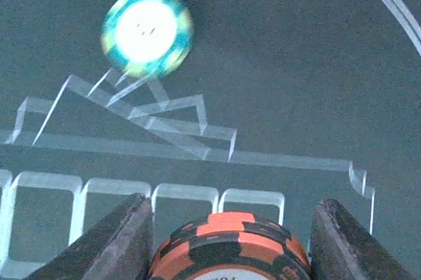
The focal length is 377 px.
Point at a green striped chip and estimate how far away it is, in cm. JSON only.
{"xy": [146, 30], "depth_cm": 17.9}
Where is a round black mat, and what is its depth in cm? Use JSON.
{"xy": [345, 47], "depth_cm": 20.8}
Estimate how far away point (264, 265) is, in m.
0.062
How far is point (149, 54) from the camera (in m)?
0.178
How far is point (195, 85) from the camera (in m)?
0.200
